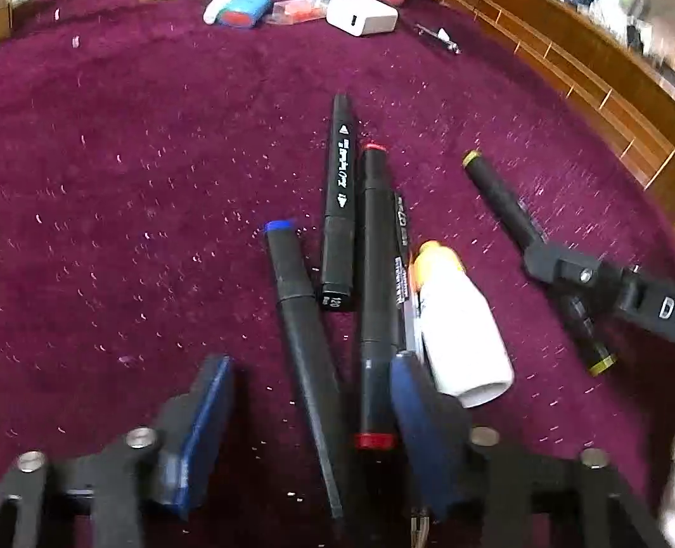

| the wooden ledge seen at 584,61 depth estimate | 68.9 cm |
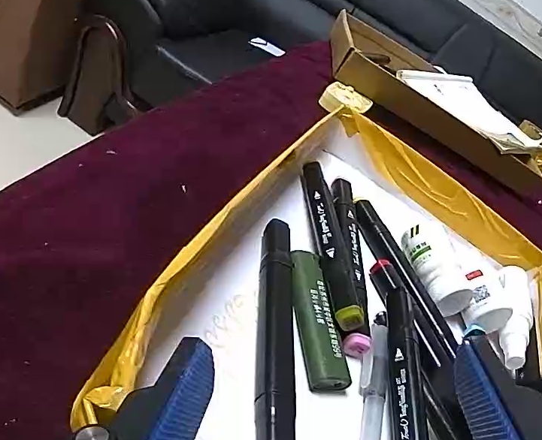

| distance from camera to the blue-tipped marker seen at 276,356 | 18.7 cm |
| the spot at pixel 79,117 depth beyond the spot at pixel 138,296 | 120.7 cm |
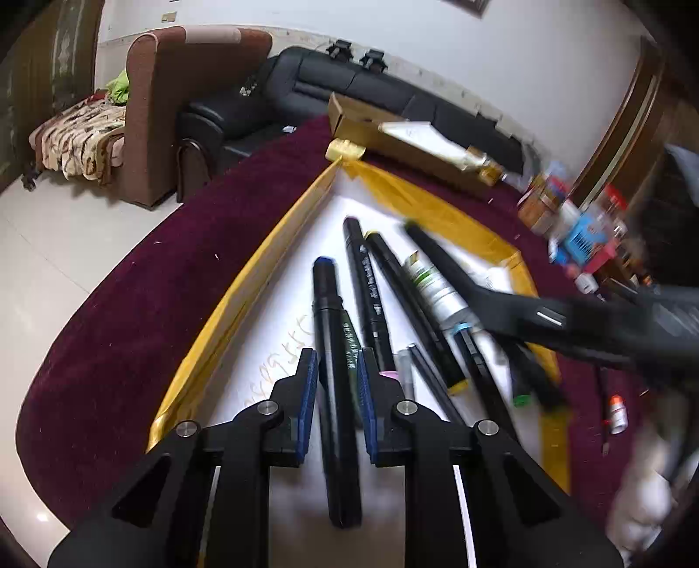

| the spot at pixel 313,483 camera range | 9.8 cm |
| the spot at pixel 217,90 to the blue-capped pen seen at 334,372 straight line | 148.8 cm |
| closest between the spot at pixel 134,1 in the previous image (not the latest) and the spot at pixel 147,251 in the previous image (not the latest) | The spot at pixel 147,251 in the previous image (not the latest) |
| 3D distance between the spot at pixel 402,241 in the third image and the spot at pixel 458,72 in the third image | 165.6 cm |
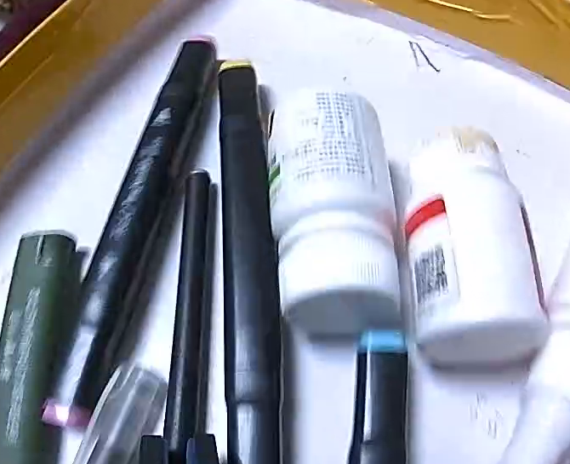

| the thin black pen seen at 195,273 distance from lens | 13.8 cm |
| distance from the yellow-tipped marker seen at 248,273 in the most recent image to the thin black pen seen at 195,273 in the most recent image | 1.6 cm |
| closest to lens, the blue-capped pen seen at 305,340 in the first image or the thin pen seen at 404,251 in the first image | The blue-capped pen |
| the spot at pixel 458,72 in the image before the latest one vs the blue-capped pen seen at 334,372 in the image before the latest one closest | The blue-capped pen seen at 334,372 in the image before the latest one |
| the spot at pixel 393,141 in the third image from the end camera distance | 34.5 cm |
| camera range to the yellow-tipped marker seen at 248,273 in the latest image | 13.1 cm |
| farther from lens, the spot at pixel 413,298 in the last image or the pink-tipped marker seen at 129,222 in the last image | The pink-tipped marker seen at 129,222 in the last image |
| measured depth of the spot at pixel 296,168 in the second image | 30.6 cm |
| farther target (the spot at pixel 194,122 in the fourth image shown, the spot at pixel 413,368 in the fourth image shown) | The spot at pixel 194,122 in the fourth image shown |
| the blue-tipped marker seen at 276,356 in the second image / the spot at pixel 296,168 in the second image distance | 15.0 cm |
